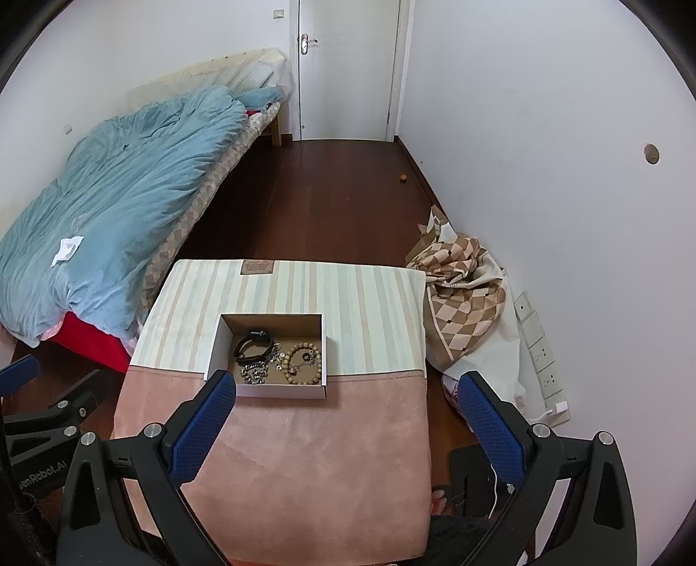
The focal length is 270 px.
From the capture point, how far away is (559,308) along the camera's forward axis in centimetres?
57.8

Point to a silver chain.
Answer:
[255, 372]

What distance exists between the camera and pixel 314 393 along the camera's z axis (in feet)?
1.243

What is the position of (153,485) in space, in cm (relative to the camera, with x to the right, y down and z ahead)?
(-5.0, 4.9, 4.2)

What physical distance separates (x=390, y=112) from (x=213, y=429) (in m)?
2.573

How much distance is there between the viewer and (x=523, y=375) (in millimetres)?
720

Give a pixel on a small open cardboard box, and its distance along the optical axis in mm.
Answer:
[217, 348], 389 mm

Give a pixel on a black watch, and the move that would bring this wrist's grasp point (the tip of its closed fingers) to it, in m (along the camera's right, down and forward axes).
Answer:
(255, 343), offset (-0.165, 0.049, 0.329)

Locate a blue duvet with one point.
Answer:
(108,186)

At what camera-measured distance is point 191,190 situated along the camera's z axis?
2.300ft

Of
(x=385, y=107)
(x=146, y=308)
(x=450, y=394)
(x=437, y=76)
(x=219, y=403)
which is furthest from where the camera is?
(x=385, y=107)

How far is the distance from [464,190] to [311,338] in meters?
1.076

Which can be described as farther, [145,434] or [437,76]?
[437,76]

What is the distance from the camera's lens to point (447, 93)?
1077 mm

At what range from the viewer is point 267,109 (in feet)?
4.760

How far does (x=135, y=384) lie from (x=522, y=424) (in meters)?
0.575

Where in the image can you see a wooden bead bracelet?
[304,363]

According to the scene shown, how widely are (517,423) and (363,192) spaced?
5.521ft

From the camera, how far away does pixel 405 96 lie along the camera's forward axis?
1.770m

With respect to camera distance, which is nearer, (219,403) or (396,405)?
(219,403)

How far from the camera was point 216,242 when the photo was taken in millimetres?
1272

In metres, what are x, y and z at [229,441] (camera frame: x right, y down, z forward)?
(-0.183, 0.229, 0.349)
